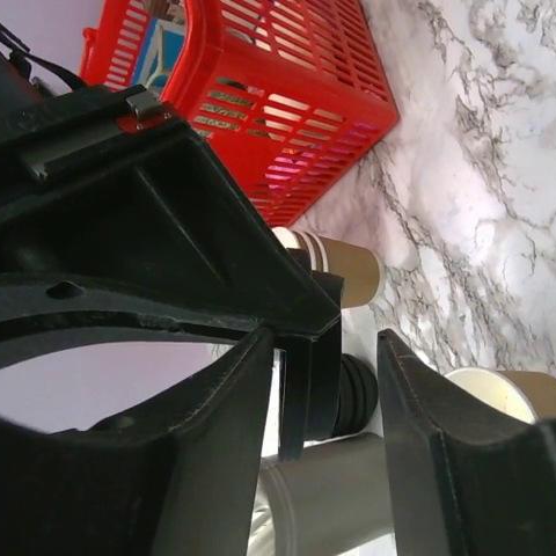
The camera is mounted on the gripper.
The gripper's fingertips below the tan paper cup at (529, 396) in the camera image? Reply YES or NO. NO
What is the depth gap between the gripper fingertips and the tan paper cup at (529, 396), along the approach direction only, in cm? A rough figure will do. 4 cm
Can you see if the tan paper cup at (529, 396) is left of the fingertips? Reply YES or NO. NO
